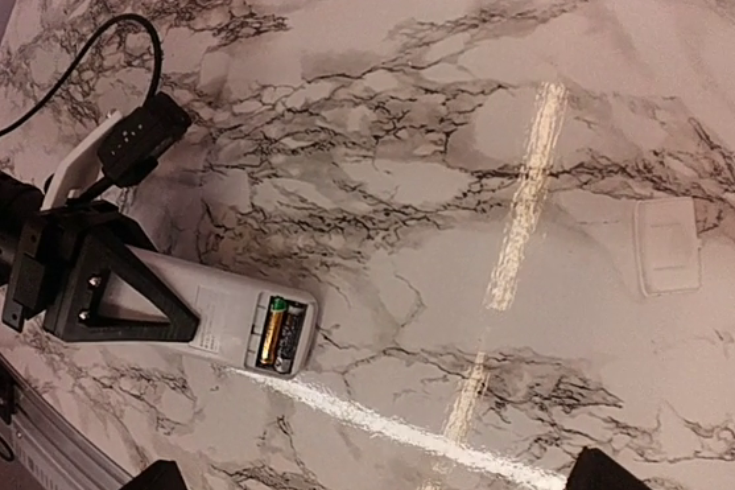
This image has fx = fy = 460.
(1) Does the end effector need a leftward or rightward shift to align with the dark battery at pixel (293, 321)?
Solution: left
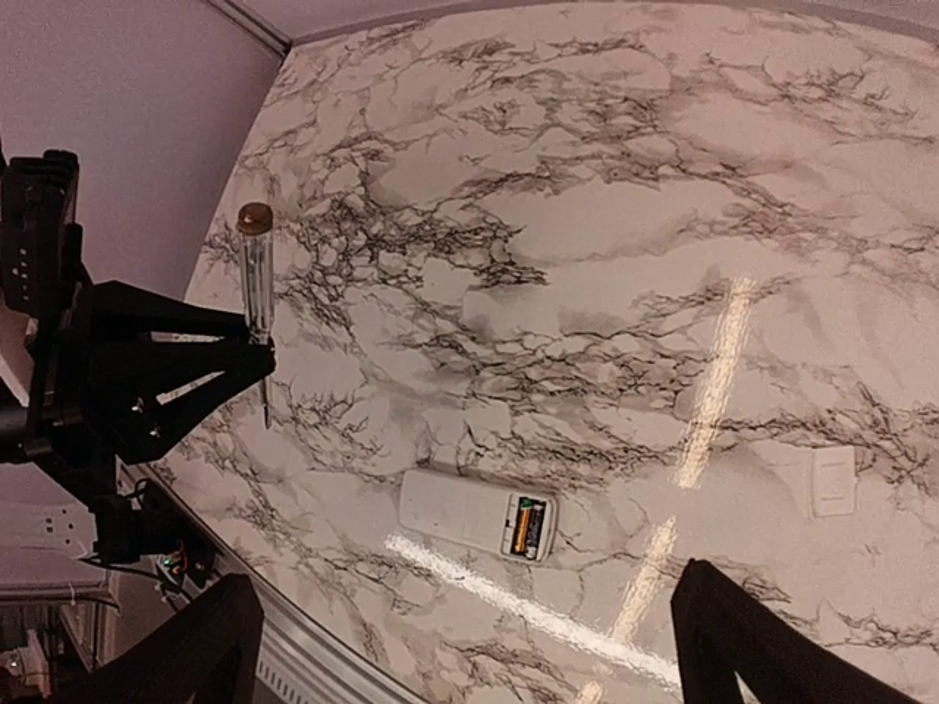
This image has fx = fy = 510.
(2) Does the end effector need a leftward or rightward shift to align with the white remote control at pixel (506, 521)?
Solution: right
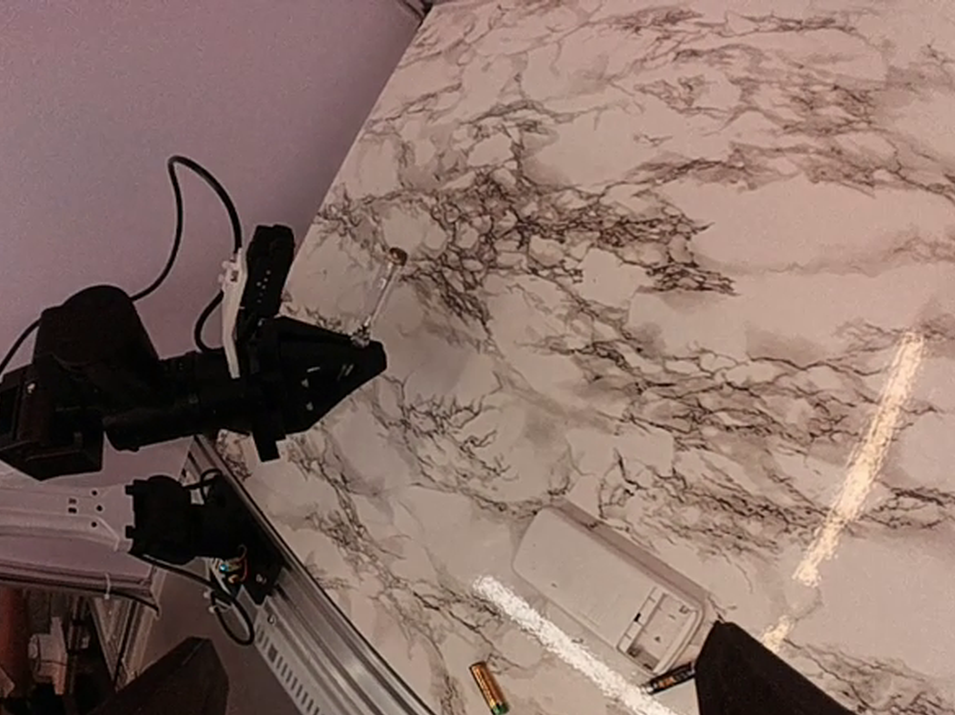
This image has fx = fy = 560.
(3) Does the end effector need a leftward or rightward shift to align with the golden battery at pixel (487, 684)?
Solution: right
